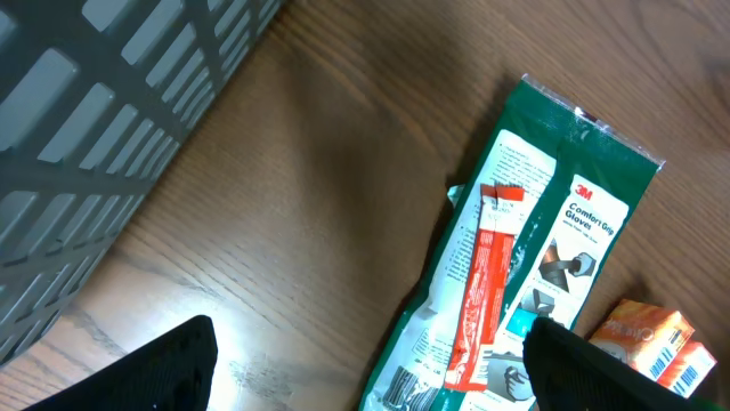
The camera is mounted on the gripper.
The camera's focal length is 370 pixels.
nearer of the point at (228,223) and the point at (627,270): The point at (228,223).
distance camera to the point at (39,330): 209 mm.
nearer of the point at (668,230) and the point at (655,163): The point at (655,163).
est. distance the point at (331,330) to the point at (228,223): 110 mm.
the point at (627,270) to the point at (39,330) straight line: 448 mm.
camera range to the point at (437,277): 271 mm.
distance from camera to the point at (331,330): 279 mm.
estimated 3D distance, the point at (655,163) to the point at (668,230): 104 mm.
